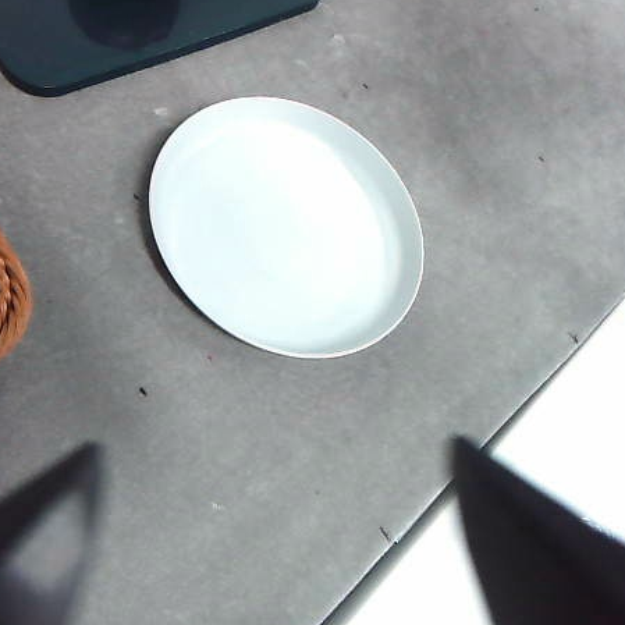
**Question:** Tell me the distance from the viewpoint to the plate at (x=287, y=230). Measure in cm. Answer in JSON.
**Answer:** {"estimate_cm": 41.7}

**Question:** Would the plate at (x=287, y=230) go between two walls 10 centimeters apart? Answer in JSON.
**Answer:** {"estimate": false}

